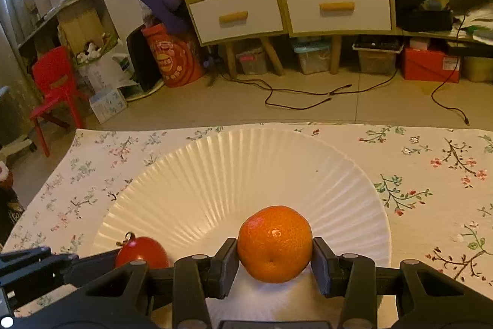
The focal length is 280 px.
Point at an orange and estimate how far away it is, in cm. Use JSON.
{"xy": [275, 243], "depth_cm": 12.6}
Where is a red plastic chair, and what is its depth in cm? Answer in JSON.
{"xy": [55, 88], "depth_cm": 115.7}
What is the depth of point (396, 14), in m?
0.760
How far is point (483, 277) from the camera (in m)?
0.140
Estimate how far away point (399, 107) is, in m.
0.815
